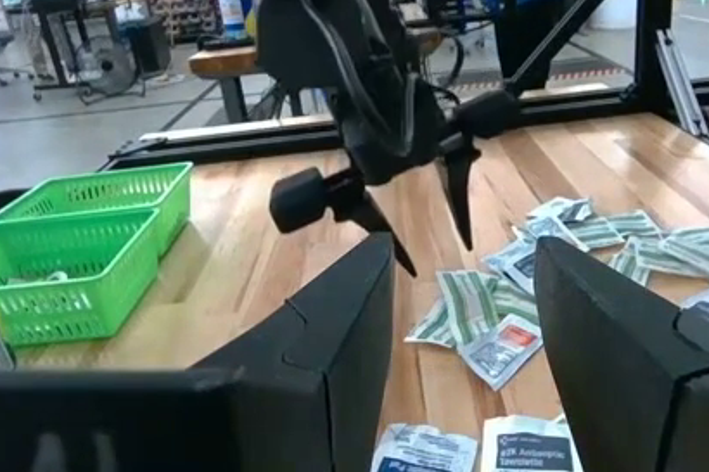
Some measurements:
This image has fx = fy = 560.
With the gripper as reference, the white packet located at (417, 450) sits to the left.
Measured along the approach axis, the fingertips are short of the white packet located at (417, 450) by 12.9 centimetres.
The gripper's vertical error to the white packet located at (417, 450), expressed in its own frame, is 18.3 centimetres down.
